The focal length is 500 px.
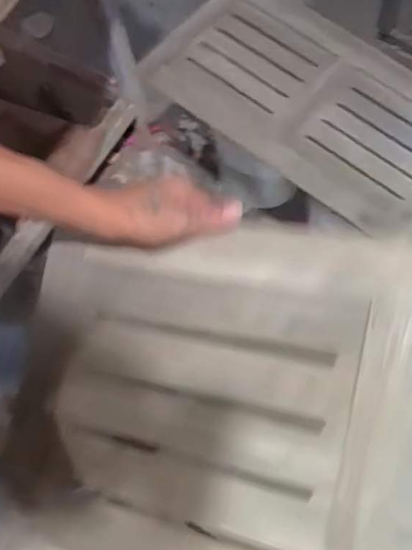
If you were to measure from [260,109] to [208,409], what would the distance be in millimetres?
890

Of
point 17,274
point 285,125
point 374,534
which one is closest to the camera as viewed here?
point 374,534

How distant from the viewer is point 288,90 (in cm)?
119.8

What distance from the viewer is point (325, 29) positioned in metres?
1.232

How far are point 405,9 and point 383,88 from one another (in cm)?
100.1

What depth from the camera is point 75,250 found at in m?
0.566

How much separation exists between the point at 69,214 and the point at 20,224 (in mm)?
1068

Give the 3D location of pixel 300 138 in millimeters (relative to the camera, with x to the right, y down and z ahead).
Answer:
(218, -302, 1145)

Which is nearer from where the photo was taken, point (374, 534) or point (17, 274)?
point (374, 534)

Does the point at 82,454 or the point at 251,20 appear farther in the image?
the point at 251,20

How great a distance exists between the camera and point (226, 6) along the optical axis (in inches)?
50.33

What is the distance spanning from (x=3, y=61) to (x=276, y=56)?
1.030m

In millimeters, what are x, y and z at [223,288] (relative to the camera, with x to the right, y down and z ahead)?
(18, 14, 474)

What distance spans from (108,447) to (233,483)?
0.137 metres

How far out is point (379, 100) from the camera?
45.51 inches

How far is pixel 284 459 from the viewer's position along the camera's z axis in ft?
1.382

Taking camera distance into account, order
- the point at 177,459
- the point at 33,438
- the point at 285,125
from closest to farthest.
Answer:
the point at 177,459
the point at 33,438
the point at 285,125

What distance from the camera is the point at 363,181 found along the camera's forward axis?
109.8 cm

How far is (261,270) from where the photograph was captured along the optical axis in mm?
461

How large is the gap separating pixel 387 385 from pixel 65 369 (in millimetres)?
330

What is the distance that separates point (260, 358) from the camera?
44.8cm

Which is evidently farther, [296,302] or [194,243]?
[194,243]

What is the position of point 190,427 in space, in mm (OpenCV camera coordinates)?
(-13, 146, 470)
